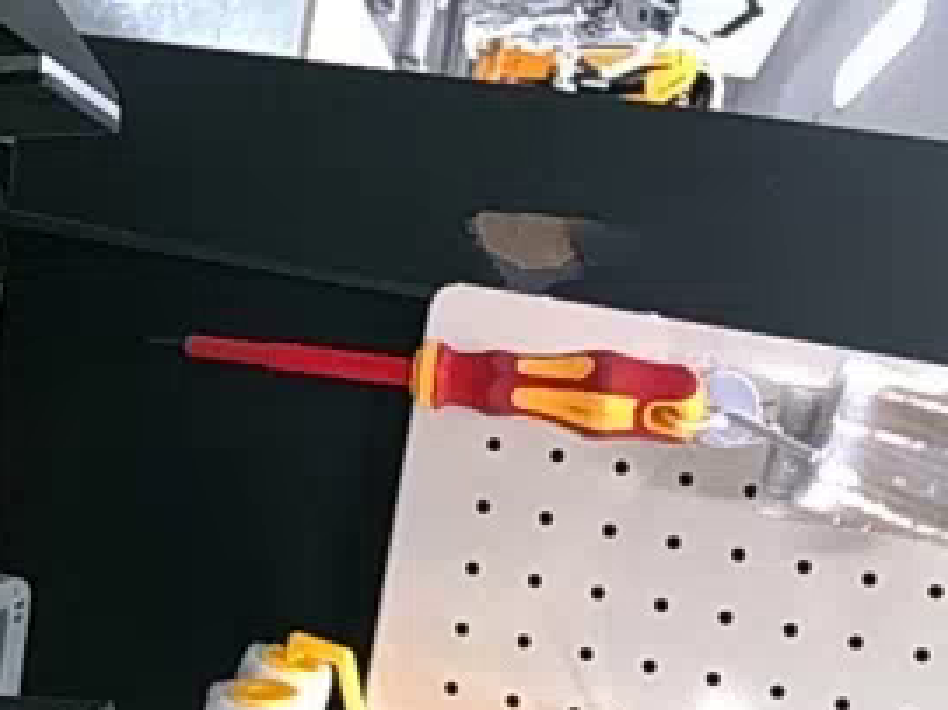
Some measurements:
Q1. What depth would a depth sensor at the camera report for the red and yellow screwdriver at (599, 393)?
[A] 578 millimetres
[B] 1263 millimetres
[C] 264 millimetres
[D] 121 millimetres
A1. C

